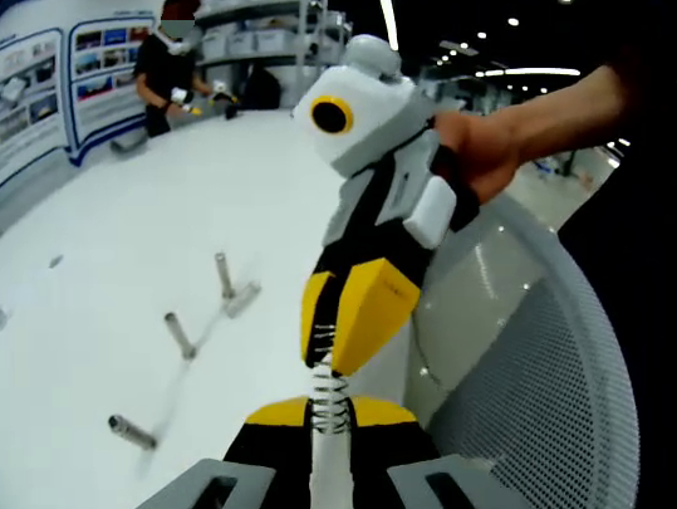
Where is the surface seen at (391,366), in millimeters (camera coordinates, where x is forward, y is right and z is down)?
(242, 53, 109)

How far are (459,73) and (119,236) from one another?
749.1 centimetres

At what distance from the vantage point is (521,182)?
11.383 feet

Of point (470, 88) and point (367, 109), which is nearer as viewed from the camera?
point (367, 109)

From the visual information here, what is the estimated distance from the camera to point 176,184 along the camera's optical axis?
53.6 centimetres

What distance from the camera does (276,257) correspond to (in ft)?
1.164

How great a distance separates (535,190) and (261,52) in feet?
13.750

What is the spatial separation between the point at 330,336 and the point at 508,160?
0.186m

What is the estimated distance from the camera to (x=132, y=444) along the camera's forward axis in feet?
0.433

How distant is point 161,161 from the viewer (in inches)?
26.94

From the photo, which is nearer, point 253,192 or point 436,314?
point 436,314

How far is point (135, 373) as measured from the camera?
0.187m

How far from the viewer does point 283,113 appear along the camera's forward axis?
58.06 inches

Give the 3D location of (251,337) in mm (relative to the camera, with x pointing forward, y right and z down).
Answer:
(250, -87, 83)

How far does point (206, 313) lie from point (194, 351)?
0.051 meters

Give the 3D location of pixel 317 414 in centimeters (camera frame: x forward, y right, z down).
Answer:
(10.3, -0.9, 7.1)

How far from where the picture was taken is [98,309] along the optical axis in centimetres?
23.4

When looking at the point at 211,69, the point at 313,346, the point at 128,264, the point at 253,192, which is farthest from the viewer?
the point at 211,69

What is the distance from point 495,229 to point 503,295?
8.0 cm

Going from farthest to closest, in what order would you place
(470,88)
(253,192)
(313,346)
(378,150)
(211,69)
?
(470,88) → (211,69) → (253,192) → (378,150) → (313,346)

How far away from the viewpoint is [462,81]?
5.149m

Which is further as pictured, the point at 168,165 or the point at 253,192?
the point at 168,165

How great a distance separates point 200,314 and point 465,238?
1.081 ft
